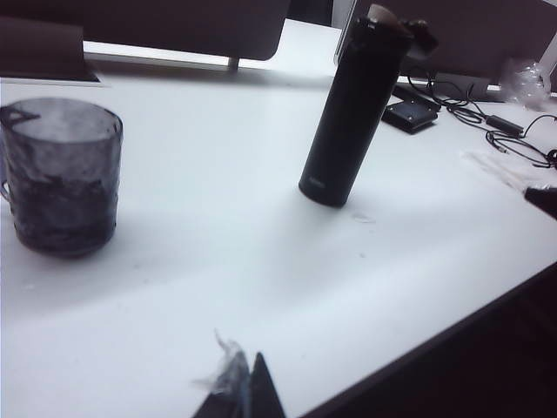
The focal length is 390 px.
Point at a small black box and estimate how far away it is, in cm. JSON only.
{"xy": [409, 114], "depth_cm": 84.9}
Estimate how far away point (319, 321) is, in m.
0.32
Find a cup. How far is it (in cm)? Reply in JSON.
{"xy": [61, 174], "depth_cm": 26.3}
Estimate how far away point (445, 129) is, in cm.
92.5
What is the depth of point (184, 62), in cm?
80.3
